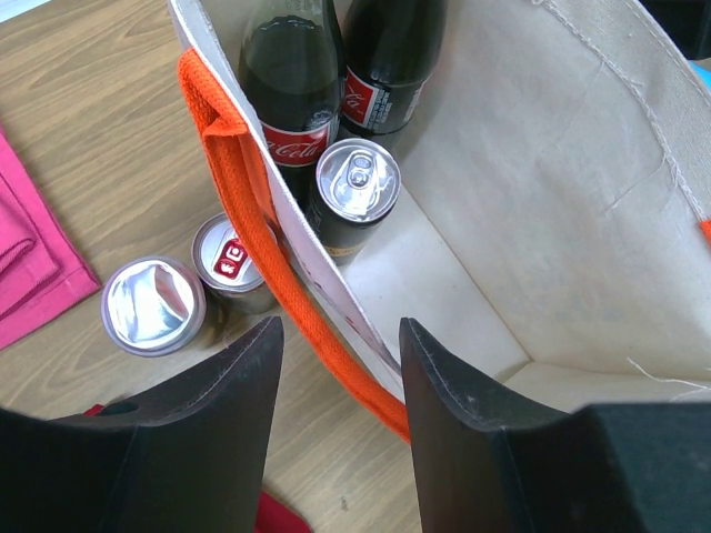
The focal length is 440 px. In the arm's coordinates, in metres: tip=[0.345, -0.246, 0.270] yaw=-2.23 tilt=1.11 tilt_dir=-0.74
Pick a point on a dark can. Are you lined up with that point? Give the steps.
Dark can: at (357, 188)
Spot straight below the gripper: (308, 356)
Gap right in the image ~ 0.021 m
Gap up in the image ~ 0.096 m
Image right, in the arm's axes = (cos(yaw), sin(yaw)) = (cos(-2.23), sin(-2.23)) = (-0.612, -0.790)
Image up, in the arm's axes = (-sin(yaw), cos(yaw)) = (0.790, -0.612)
Move = gap right * image right + gap up * image up = 0.021 * (-0.612, -0.790) + 0.096 * (0.790, -0.612) = (0.063, -0.075) m
New position = tip + move = (0.345, -0.246) + (0.063, -0.075) = (0.408, -0.321) m
Length of the move = sqrt(0.063**2 + (-0.075)**2) = 0.098 m
Lined up (within 0.02 m)? 0.098 >= 0.02, so no
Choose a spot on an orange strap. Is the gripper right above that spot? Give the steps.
Orange strap: at (233, 154)
Spot straight below the gripper: (308, 356)
Gap right in the image ~ -0.039 m
Gap up in the image ~ 0.063 m
Image right, in the arm's axes = (cos(yaw), sin(yaw)) = (cos(-2.23), sin(-2.23)) = (-0.612, -0.790)
Image up, in the arm's axes = (-sin(yaw), cos(yaw)) = (0.790, -0.612)
Move = gap right * image right + gap up * image up = -0.039 * (-0.612, -0.790) + 0.063 * (0.790, -0.612) = (0.074, -0.008) m
New position = tip + move = (0.345, -0.246) + (0.074, -0.008) = (0.419, -0.254) m
Length of the move = sqrt(0.074**2 + (-0.008)**2) = 0.074 m
Lined up (within 0.02 m)? 0.074 >= 0.02, so no
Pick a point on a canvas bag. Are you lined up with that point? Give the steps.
Canvas bag: at (541, 241)
Spot straight below the gripper: (308, 356)
Gap right in the image ~ 0.164 m
Gap up in the image ~ 0.079 m
Image right, in the arm's axes = (cos(yaw), sin(yaw)) = (cos(-2.23), sin(-2.23)) = (-0.612, -0.790)
Image up, in the arm's axes = (-sin(yaw), cos(yaw)) = (0.790, -0.612)
Move = gap right * image right + gap up * image up = 0.164 * (-0.612, -0.790) + 0.079 * (0.790, -0.612) = (-0.038, -0.178) m
New position = tip + move = (0.345, -0.246) + (-0.038, -0.178) = (0.307, -0.424) m
Length of the move = sqrt((-0.038)**2 + (-0.178)**2) = 0.182 m
Lined up (within 0.02 m)? 0.182 >= 0.02, so no
